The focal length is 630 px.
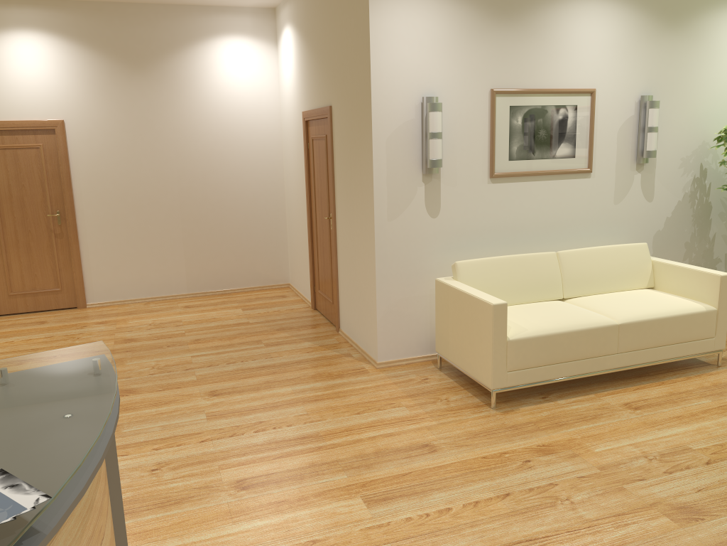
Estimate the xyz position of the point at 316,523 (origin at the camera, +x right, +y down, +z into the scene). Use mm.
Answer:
(-226, 1216, 3058)

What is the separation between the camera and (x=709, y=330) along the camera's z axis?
4.81 meters

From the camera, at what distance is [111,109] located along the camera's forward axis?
7.01 metres

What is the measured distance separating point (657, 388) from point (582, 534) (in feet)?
6.60

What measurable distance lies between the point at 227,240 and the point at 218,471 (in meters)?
4.48

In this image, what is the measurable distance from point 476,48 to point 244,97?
3.46 metres

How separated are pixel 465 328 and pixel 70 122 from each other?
16.5 feet

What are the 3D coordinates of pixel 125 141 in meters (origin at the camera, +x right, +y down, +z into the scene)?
(-2.69, -1.48, 7.12)

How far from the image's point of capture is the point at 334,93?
18.2ft

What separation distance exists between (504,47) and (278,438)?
3406 mm

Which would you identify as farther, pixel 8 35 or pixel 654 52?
pixel 8 35

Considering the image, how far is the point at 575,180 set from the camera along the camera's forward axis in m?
5.41

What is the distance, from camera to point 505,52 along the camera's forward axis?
4970 mm

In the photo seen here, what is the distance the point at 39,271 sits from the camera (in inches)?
279

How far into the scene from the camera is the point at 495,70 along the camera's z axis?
497 cm

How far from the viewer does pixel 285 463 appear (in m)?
3.63

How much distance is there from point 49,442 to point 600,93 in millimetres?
5101

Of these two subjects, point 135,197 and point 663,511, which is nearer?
point 663,511

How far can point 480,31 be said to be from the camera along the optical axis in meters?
4.86

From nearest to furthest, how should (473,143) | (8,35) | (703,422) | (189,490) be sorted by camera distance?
(189,490) → (703,422) → (473,143) → (8,35)

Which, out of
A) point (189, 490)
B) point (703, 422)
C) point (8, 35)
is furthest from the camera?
point (8, 35)

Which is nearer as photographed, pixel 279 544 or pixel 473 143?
pixel 279 544

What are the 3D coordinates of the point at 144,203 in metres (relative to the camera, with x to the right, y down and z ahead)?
(-2.54, -0.80, 7.30)
